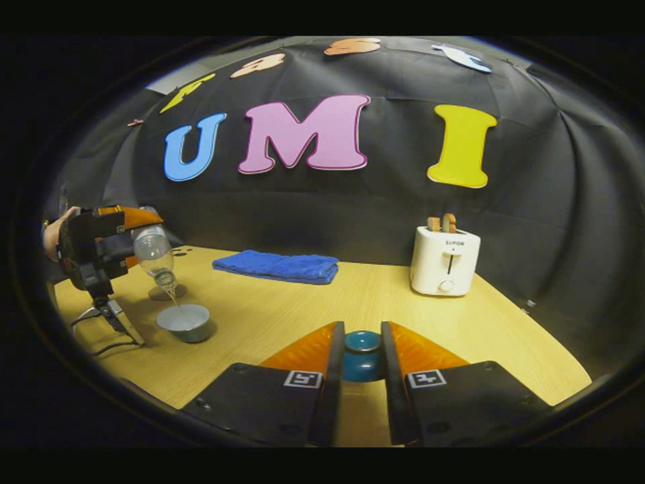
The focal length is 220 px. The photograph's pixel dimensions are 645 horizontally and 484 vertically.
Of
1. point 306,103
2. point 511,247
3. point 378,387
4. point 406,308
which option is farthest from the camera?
point 306,103

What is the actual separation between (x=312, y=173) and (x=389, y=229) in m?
0.284

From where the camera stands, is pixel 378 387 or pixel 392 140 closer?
pixel 378 387

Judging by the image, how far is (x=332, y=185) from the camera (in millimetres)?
575

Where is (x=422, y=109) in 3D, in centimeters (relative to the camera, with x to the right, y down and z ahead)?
(25.2, -42.2, 43.9)

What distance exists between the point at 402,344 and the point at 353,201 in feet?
1.688

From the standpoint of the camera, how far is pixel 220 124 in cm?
60.0

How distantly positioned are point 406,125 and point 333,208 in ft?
1.110

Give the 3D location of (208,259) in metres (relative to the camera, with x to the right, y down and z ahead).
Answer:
(-0.394, 0.064, 0.659)

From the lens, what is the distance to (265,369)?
7.3cm

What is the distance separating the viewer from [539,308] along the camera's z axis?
0.361m

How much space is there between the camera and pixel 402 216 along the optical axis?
0.553 meters

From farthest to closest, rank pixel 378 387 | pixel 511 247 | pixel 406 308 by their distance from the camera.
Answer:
pixel 511 247, pixel 406 308, pixel 378 387

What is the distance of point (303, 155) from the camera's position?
56.3 centimetres

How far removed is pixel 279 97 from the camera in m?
0.539

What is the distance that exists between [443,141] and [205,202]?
31.58 inches

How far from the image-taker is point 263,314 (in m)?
0.349

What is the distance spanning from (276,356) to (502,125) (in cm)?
74.5

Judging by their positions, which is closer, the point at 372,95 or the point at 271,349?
the point at 271,349

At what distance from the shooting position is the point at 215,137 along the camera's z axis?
0.614m

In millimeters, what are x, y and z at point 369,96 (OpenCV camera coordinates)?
(110, -479, 474)

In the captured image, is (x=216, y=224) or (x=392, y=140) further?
(x=216, y=224)

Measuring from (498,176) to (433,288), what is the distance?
0.408 metres
